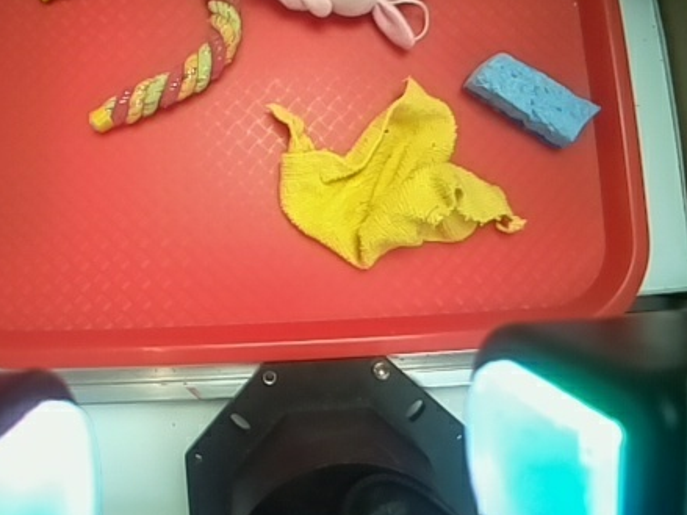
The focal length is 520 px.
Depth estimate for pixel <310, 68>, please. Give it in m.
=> 0.290 meters, roughly.
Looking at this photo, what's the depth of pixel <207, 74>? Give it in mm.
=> Estimated at 273 millimeters.
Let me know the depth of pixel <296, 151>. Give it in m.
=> The depth is 0.274 meters.
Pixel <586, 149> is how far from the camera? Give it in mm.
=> About 311 millimeters.
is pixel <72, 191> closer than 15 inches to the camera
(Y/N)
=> Y.
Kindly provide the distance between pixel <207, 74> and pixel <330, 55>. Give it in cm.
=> roughly 7.2 centimeters
